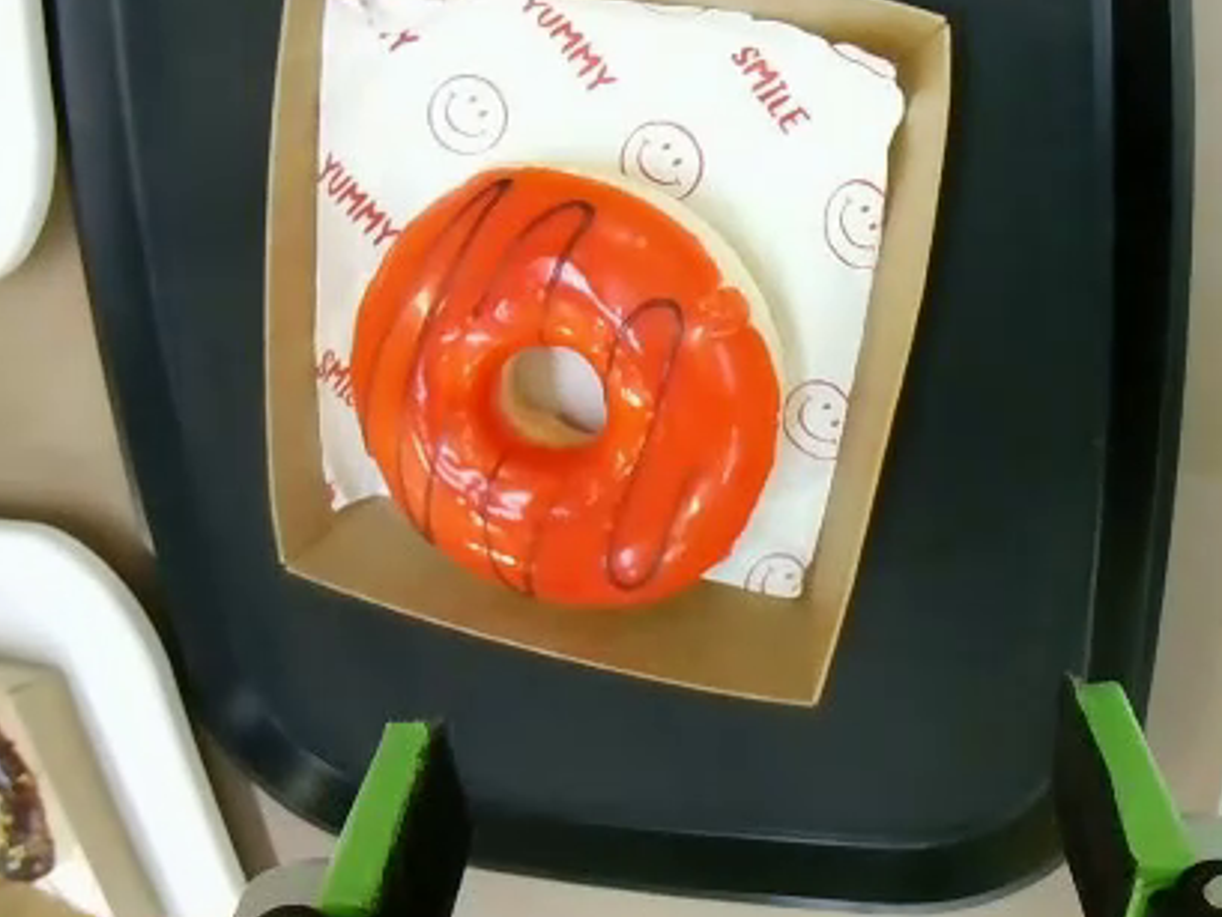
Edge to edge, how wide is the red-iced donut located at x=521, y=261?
9.2 cm or so.

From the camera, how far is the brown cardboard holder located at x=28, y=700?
31.8 cm from the camera.

